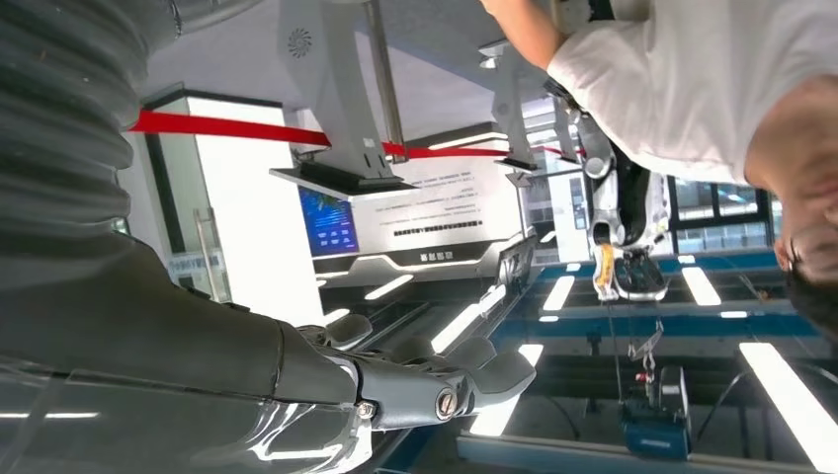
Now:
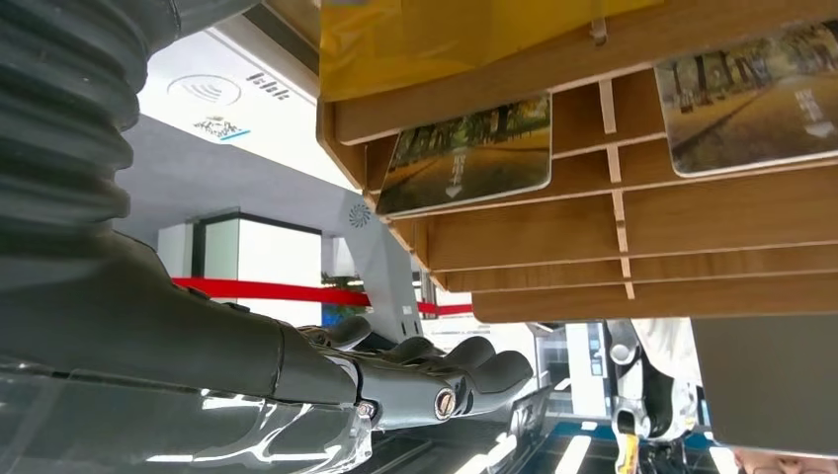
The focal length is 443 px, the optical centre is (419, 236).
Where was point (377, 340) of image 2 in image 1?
[341, 176]
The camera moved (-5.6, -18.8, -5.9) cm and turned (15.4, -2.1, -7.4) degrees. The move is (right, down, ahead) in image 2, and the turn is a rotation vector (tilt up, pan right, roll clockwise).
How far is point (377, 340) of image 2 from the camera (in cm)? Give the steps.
Match in image 1: (341, 176)
Lens distortion: small
Without the rotation = (341, 176) rotated by (-15.4, 2.1, 7.4) degrees = (358, 287)
Shift in y = 287 - 340 = -53 px
Pixels from centre = 287 - 236 = 51 px
Depth = (focal length × move down - pixels from centre × move ahead) / shift = (443 × (-18.8) - 51 × (-5.9)) / (-53) = (-8328.4 - (-300.9)) / (-53) = -8027.5 / (-53) = 151.5 cm
